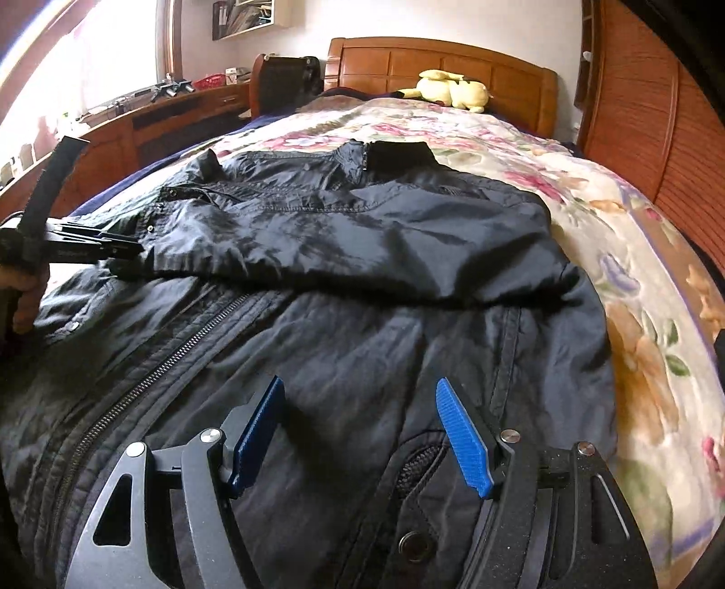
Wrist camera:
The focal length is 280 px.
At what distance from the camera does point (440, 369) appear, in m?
0.144 m.

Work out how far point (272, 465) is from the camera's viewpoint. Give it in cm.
Estimated at 10.2 cm.

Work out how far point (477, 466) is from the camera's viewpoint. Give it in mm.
68 mm.

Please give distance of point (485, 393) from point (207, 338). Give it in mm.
They're about 154 mm apart.

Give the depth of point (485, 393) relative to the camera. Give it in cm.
13.1 cm.

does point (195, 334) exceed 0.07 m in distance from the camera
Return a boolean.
true

